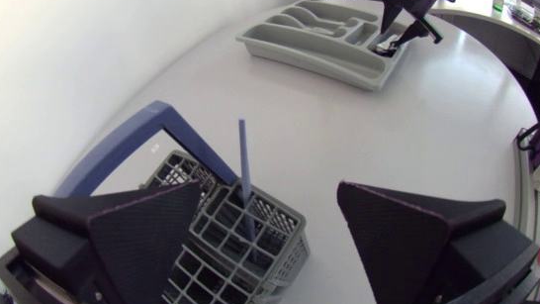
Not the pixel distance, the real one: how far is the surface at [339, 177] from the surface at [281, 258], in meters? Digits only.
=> 0.177
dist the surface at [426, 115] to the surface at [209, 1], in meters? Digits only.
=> 0.742
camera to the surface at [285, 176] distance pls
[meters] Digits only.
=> 0.306
